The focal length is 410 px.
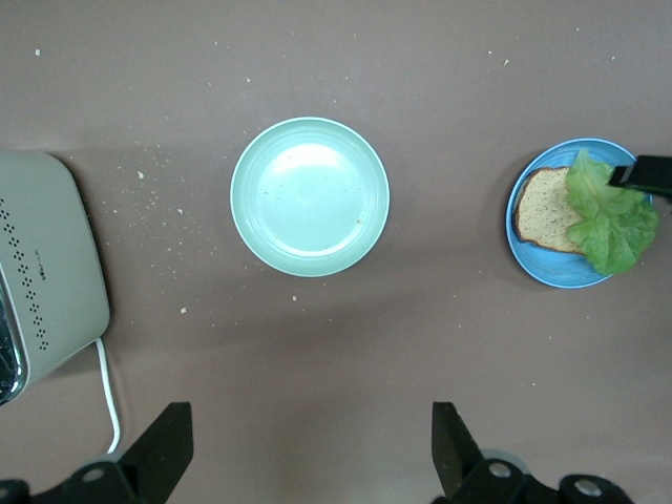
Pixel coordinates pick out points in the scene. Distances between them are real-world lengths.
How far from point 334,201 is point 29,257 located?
0.333 m

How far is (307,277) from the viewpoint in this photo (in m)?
0.551

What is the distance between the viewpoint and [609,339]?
0.594 m

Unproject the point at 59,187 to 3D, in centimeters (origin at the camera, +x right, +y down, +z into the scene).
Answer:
(-32.0, -7.9, 46.0)

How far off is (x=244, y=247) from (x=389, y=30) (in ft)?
1.073

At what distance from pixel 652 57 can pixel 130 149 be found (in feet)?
2.221

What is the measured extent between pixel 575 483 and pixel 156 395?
58.5 centimetres

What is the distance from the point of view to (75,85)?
1.601 feet

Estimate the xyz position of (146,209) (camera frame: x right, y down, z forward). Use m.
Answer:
(-0.248, -0.060, 0.520)

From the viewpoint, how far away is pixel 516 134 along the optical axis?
0.531m

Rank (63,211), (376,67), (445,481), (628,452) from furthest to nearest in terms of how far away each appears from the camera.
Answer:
(628,452), (376,67), (63,211), (445,481)

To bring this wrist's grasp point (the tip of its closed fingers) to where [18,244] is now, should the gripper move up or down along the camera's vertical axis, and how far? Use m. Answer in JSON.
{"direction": "up", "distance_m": 0.074}

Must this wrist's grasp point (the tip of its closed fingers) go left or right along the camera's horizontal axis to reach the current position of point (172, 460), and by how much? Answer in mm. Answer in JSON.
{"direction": "left", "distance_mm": 44}

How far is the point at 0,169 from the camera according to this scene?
1.264 feet

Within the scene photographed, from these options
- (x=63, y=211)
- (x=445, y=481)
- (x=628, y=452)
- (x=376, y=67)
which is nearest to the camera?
(x=445, y=481)

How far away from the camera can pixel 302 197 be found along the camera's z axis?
0.525m

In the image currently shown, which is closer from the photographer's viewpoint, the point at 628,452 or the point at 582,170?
the point at 582,170

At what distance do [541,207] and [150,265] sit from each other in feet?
1.700

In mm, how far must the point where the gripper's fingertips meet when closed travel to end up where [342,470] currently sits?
517

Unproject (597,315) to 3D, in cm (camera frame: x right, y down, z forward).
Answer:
(37.6, 8.6, 58.6)

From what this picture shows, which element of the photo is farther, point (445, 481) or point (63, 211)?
point (63, 211)

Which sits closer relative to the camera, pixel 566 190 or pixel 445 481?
pixel 445 481

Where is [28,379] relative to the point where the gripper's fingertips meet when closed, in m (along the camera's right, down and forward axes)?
(-0.282, 0.054, 0.215)

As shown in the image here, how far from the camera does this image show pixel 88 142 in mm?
501

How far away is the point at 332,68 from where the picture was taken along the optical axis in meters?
0.502

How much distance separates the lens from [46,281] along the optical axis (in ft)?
1.346

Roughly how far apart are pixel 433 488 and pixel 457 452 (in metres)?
0.605
